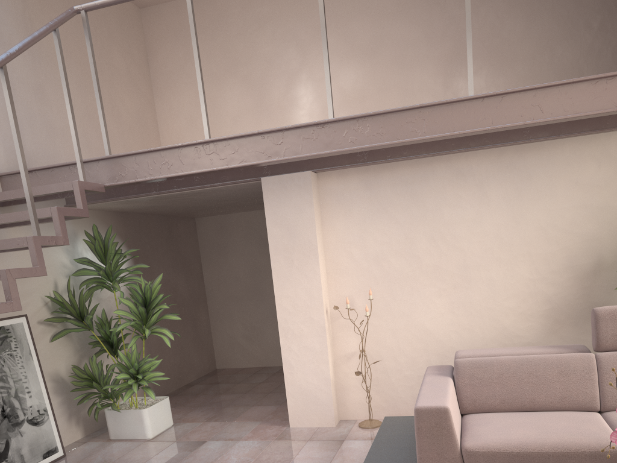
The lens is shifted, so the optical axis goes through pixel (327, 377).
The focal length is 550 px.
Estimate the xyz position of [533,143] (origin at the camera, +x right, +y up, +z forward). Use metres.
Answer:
(1.46, 1.65, 3.86)

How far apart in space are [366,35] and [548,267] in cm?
335

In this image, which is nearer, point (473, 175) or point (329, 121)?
point (329, 121)

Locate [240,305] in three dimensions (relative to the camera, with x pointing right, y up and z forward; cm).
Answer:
(-116, 95, 728)

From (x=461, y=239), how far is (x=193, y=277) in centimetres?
401

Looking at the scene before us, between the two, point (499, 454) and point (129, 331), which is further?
point (129, 331)

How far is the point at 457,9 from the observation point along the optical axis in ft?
17.6

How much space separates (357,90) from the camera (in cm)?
575

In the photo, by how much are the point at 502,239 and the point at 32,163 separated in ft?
12.6

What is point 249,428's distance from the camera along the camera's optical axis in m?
4.73

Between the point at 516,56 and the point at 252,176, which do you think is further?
the point at 516,56

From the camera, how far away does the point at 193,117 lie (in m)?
6.24

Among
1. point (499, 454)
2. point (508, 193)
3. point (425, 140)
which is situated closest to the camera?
point (499, 454)

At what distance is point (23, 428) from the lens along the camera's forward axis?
13.5 feet

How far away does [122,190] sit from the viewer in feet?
15.4

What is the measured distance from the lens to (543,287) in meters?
4.07

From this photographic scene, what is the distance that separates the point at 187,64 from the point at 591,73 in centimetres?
422

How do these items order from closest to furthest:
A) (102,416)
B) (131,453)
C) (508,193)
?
1. (508,193)
2. (131,453)
3. (102,416)

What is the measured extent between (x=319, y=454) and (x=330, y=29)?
451 cm

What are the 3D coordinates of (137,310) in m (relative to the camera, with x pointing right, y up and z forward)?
(-1.59, 0.56, 4.58)

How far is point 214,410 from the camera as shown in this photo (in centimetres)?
544

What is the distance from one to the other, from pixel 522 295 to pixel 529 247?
354 mm

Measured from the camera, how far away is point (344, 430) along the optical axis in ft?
14.5
